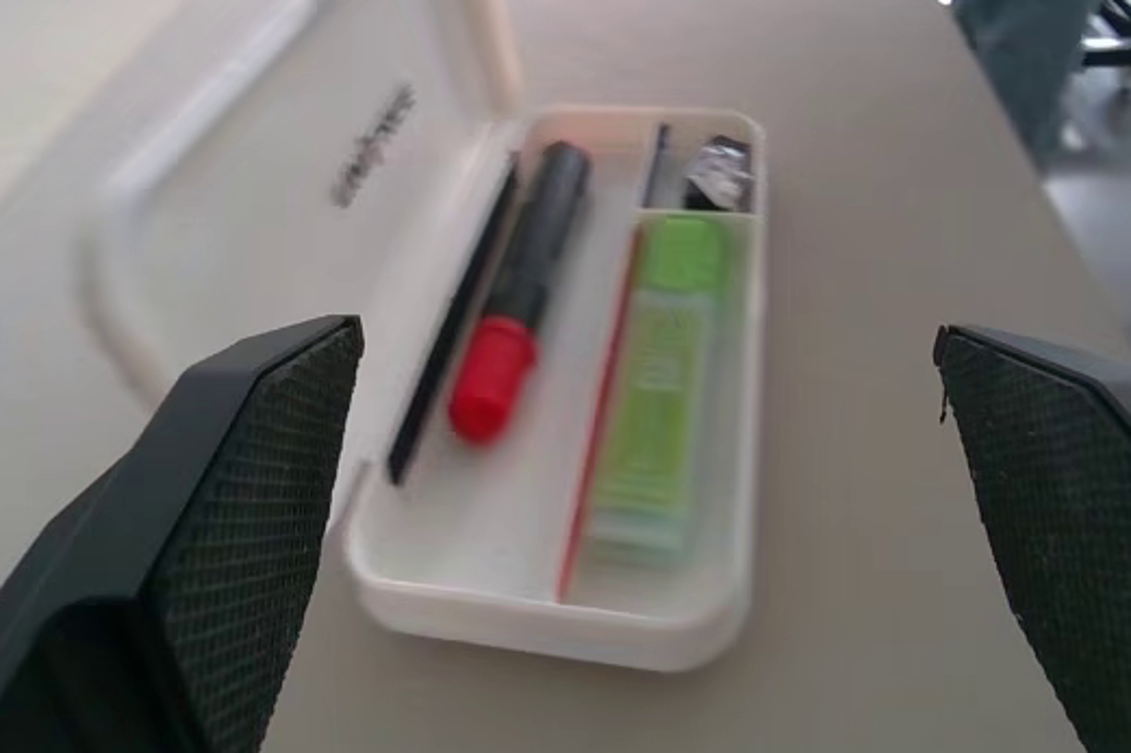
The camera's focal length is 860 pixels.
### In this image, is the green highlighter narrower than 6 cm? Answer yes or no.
Yes.

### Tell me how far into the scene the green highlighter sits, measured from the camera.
It's 19.3 cm away.

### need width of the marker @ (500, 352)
Around 1.6 cm, I'd say.

